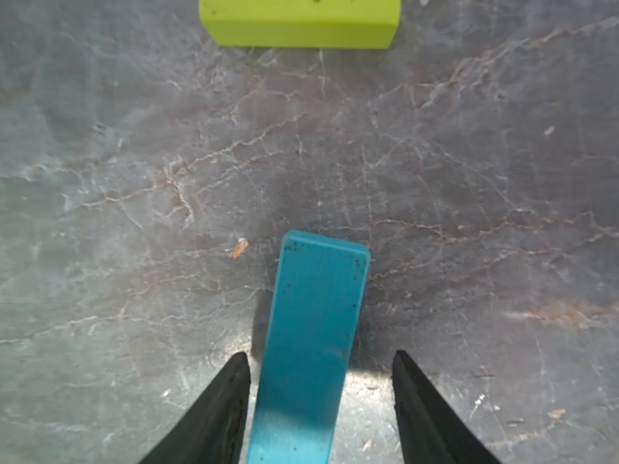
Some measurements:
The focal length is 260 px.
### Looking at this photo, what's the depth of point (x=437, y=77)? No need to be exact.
0.09 meters.

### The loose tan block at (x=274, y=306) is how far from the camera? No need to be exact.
Not in this picture.

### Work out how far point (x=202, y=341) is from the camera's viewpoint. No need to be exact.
0.11 meters.

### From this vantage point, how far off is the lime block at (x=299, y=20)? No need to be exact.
0.08 meters.

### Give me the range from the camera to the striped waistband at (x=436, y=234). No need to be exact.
Can't see any striped waistband.

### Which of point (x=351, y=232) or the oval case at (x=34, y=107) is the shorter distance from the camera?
Not found.

